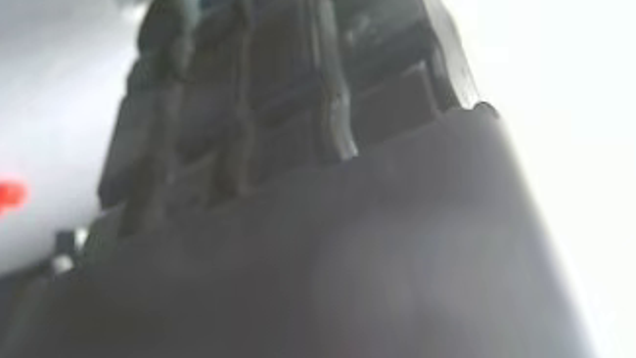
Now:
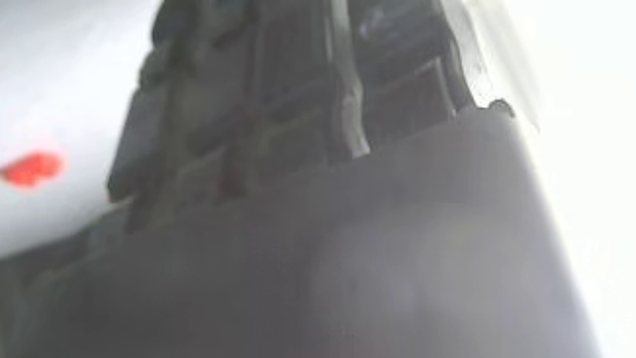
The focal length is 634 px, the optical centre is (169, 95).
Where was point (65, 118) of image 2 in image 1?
[30, 148]
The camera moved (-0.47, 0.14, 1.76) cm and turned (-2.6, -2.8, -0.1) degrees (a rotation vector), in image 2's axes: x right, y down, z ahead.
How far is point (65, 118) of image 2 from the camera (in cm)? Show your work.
In image 1: (30, 148)
Lens distortion: small
With the camera's turn undone = (30, 148) rotated by (2.6, 2.8, 0.1) degrees = (62, 119)
Parallax in x = 62 − 65 = -3 px, too small to triangulate
Depth by eye ≈ 37.7 cm
